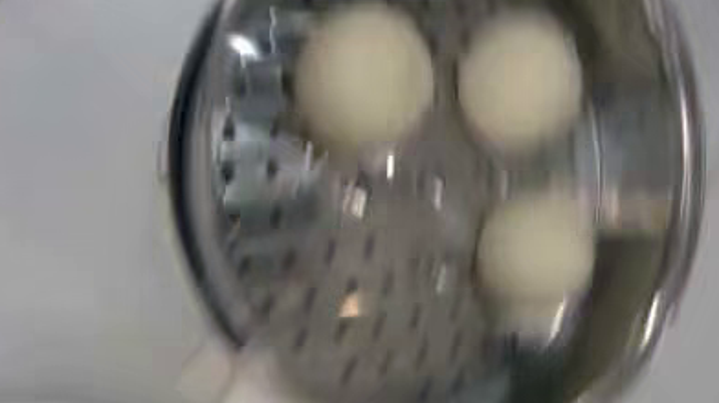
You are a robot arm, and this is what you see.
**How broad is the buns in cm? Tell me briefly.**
roughly 7.3 cm

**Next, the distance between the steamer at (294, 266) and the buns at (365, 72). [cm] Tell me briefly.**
About 10.8 cm, straight-line.

